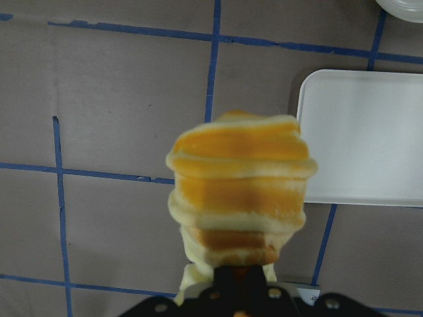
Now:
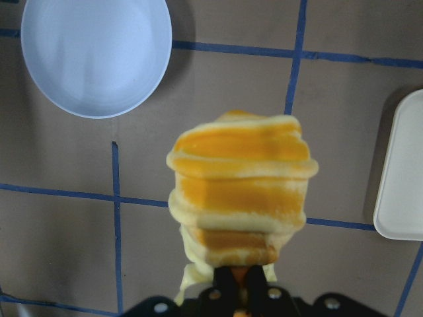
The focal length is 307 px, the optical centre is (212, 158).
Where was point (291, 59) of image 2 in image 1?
[210, 42]
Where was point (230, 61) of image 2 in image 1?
[157, 42]
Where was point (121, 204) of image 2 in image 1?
[65, 175]
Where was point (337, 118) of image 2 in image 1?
[253, 95]
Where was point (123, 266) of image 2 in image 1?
[69, 236]
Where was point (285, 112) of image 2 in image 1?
[208, 89]
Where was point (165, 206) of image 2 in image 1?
[105, 177]
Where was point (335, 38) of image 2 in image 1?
[247, 24]
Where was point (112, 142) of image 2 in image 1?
[53, 117]
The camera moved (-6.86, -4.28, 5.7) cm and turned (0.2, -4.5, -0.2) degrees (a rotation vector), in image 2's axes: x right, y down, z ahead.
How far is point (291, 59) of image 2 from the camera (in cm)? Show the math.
In image 1: (210, 42)
Lens distortion: small
With the camera's turn undone = (210, 42) rotated by (-0.2, 4.5, 0.2) degrees = (235, 43)
Parallax in x = 235 − 291 = -56 px
Pixels from centre = 235 − 212 = 23 px
Depth = (focal length × move right − pixels from centre × move ahead) / parallax = (307 × (-6.86) − 23 × 5.7) / (-56) = (-2106.02 − 131.1) / (-56) = -2237.12 / (-56) = 39.9 cm
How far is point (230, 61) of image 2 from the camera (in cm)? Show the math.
In image 1: (157, 42)
Lens distortion: small
With the camera's turn undone = (157, 42) rotated by (-0.2, 4.5, 0.2) degrees = (182, 44)
Parallax in x = 182 − 230 = -48 px
Pixels from centre = 182 − 212 = -30 px
Depth = (focal length × move right − pixels from centre × move ahead) / parallax = (307 × (-6.86) − (-30) × 5.7) / (-48) = (-2106.02 − (-171)) / (-48) = -1935.02 / (-48) = 40.3 cm
